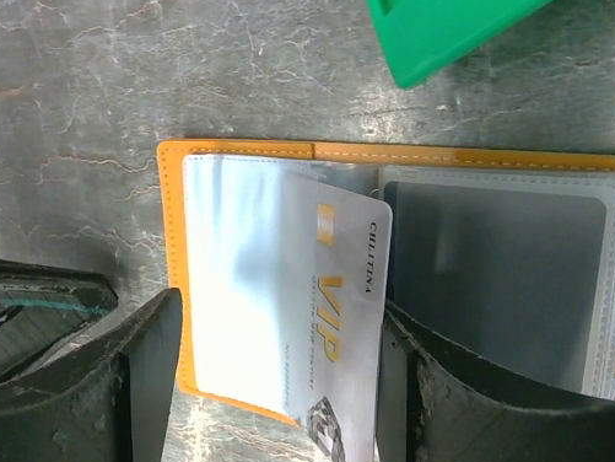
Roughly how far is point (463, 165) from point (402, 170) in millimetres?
17

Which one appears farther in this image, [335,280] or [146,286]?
[146,286]

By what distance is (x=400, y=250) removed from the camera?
0.479ft

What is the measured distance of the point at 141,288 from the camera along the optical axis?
0.663ft

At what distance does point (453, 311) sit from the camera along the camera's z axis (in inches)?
5.57

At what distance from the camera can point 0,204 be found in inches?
9.16

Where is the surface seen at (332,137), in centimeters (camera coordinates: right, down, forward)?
(0.7, -2.9, 15.2)

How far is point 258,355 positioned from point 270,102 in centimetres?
8.9

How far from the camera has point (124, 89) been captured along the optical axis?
183 mm

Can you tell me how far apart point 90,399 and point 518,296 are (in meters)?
0.109

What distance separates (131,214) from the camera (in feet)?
0.640

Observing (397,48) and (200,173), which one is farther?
(200,173)

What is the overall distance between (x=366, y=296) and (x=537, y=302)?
0.151 feet

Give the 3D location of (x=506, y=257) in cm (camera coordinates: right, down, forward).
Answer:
(5.3, 0.7, 13.2)

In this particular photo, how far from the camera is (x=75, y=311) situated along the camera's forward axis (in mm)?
183

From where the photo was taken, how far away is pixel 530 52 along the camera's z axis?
0.411 feet

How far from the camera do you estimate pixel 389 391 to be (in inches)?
4.42

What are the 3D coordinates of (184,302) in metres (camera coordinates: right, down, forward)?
(-0.048, 0.028, 0.183)

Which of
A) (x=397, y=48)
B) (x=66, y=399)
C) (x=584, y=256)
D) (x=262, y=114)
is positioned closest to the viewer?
(x=66, y=399)

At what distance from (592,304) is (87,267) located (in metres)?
0.195

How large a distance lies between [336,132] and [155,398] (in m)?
0.093

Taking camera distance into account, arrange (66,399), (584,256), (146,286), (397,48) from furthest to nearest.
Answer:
(146,286) → (584,256) → (397,48) → (66,399)

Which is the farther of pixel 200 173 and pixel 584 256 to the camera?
pixel 200 173
